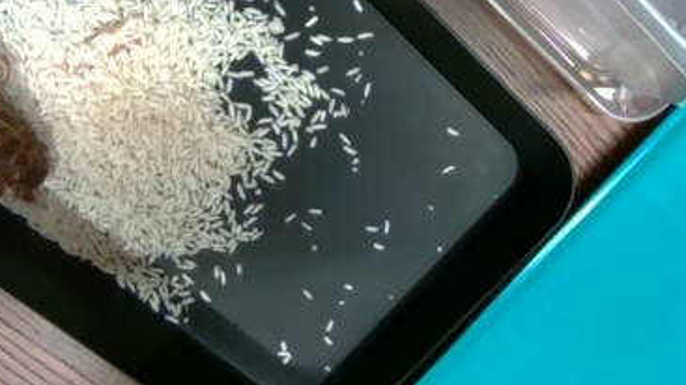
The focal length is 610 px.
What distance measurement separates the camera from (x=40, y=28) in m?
0.252

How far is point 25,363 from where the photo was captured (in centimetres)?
28.8

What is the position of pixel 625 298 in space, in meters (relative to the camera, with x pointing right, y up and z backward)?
(0.141, -0.053, -0.290)

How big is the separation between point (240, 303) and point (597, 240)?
0.172 m

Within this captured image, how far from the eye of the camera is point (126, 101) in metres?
0.259

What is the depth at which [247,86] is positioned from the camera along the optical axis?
26.1 centimetres

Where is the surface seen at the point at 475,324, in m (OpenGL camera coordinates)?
(0.063, -0.062, -0.281)

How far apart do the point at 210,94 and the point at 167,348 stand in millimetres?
118

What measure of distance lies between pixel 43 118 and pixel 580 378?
276mm

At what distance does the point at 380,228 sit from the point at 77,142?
0.437 feet

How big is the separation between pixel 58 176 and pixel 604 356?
0.884 feet

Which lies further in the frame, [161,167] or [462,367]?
[462,367]

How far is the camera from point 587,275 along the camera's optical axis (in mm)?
286

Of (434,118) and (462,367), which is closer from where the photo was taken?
(434,118)

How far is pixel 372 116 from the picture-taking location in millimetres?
267

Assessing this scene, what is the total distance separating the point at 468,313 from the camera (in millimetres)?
267

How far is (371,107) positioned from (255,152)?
5.4cm

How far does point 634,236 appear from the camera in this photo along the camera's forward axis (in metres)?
0.283

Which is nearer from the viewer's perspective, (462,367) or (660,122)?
(660,122)

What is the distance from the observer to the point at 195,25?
0.255 m

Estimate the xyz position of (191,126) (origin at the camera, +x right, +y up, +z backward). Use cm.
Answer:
(-6.3, 2.8, -26.3)
